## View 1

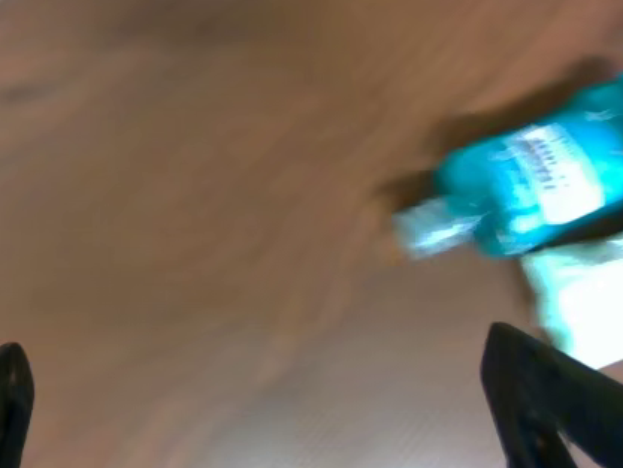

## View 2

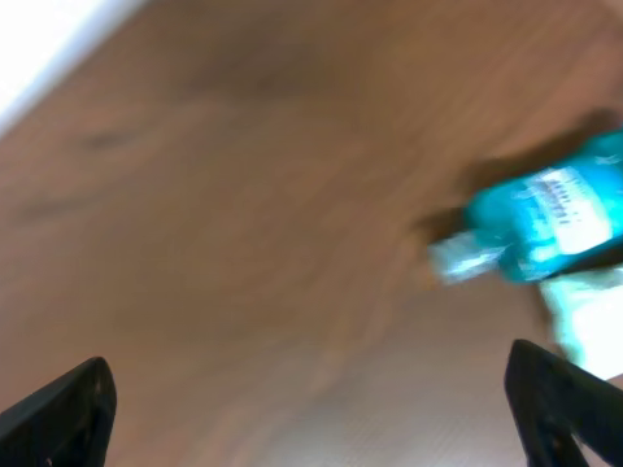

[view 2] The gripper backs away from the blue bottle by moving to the left.
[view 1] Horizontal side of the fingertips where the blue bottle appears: right
